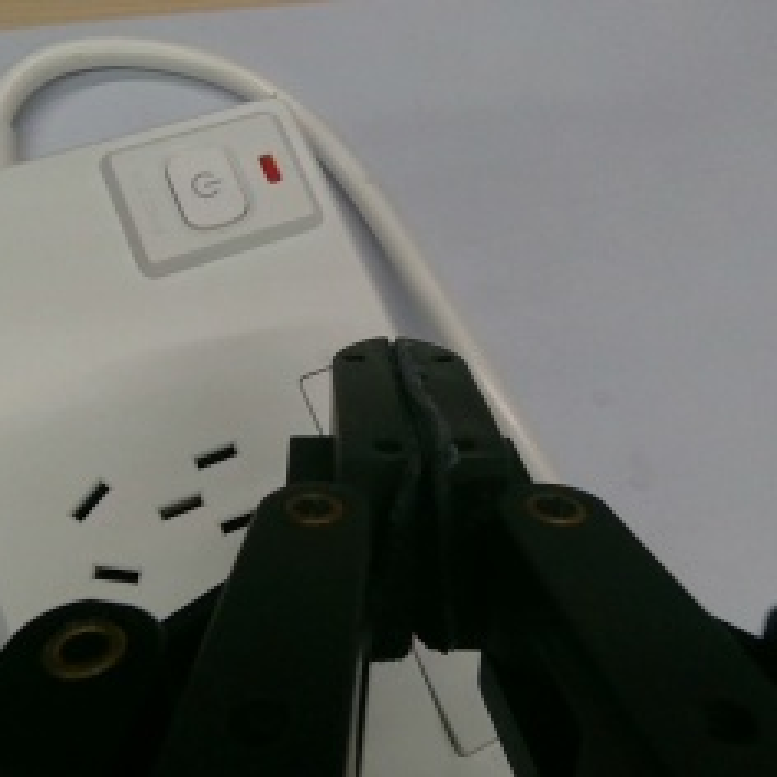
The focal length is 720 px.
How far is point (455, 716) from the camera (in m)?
0.12
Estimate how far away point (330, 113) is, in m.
0.18
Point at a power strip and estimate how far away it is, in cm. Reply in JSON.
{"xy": [139, 294], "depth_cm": 13.8}
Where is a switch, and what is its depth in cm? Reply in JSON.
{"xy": [205, 182], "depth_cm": 14.4}
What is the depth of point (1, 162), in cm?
15.7
